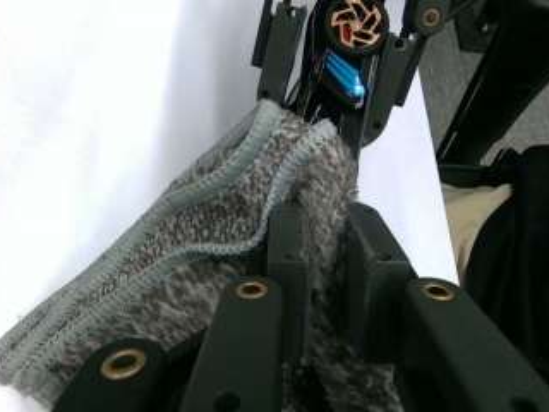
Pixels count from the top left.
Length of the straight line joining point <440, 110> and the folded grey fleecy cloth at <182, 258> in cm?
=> 110.6 cm
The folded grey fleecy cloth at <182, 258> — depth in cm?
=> 11.2 cm
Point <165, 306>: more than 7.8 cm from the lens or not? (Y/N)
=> Y
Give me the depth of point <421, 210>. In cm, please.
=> 20.1 cm
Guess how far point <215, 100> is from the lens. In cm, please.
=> 21.6 cm
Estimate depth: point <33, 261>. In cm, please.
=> 17.7 cm
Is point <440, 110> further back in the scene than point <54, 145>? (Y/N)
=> Y
